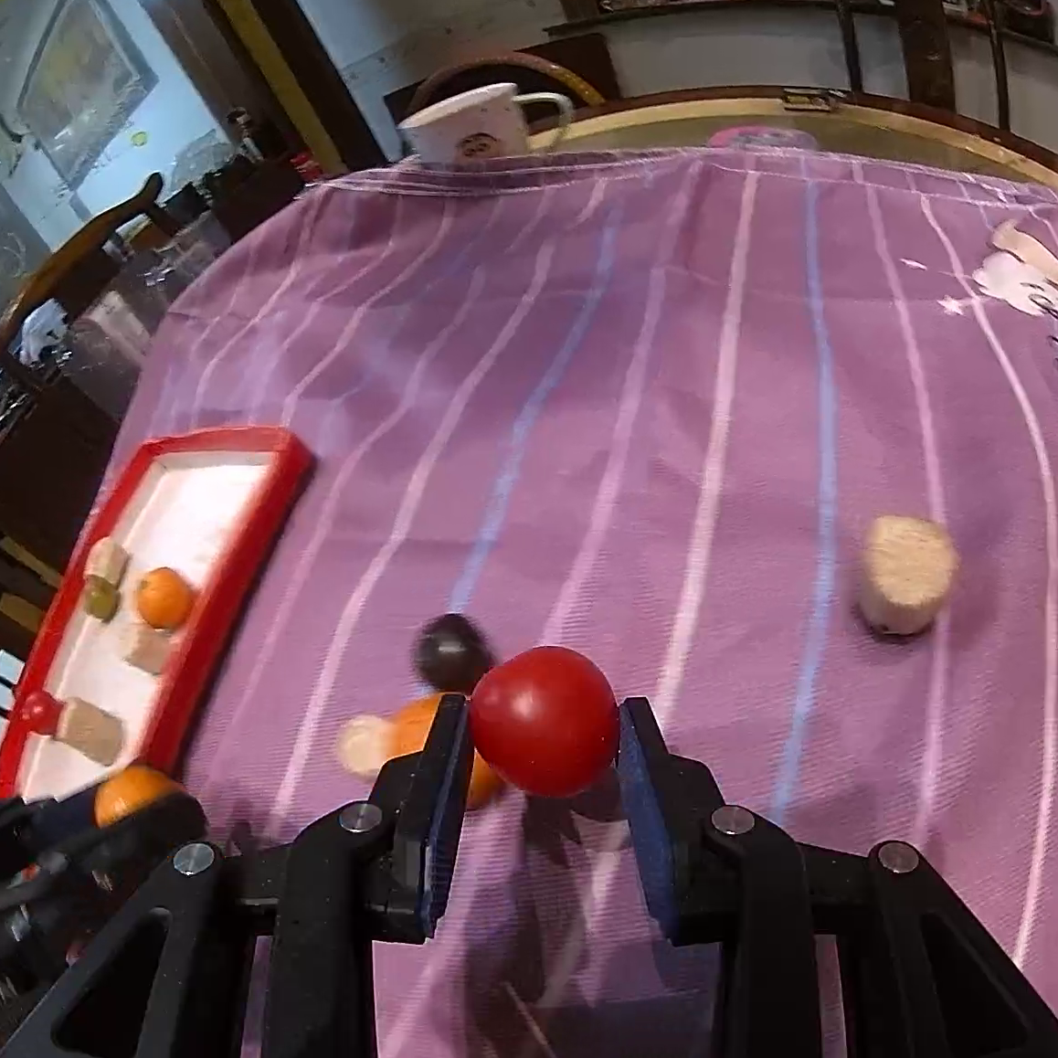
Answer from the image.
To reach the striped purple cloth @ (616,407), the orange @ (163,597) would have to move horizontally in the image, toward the right.
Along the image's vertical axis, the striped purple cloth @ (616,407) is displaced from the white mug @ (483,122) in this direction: down.
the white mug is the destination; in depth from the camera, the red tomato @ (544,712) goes farther
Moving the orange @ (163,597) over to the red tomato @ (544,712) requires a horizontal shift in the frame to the right.
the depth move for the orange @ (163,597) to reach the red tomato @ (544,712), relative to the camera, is closer
